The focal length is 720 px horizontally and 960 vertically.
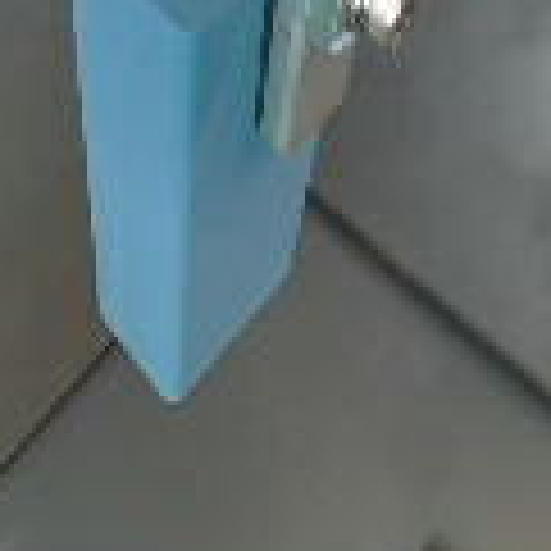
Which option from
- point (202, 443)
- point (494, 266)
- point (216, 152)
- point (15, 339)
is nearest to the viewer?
point (216, 152)

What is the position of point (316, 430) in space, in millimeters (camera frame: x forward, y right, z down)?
(460, 24, 71)

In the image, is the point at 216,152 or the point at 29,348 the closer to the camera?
the point at 216,152

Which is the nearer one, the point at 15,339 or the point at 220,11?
the point at 220,11

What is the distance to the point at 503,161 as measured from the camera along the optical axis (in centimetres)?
47.7

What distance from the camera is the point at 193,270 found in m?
0.158

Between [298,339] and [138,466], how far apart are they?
12.3cm

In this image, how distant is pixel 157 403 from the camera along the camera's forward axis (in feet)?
1.498

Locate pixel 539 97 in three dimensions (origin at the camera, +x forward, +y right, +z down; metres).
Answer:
(0.468, 0.166, -0.085)

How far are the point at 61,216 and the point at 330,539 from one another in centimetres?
21.6

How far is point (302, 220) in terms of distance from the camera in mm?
527

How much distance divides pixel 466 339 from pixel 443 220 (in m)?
0.061

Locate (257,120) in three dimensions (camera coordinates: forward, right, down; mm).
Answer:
(143, -4, -23)

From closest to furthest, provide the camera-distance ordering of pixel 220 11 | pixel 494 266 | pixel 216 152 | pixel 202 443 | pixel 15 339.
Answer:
pixel 220 11 → pixel 216 152 → pixel 15 339 → pixel 202 443 → pixel 494 266

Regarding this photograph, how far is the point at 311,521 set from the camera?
0.435 metres

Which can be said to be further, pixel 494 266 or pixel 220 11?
pixel 494 266

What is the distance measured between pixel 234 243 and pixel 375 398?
32.0 cm

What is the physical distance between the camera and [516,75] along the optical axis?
18.63 inches

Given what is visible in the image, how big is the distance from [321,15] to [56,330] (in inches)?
14.06

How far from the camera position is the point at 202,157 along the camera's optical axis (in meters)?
0.134

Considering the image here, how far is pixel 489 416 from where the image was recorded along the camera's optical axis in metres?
0.475

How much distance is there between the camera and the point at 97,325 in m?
0.456

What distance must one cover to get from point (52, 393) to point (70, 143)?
0.388 ft
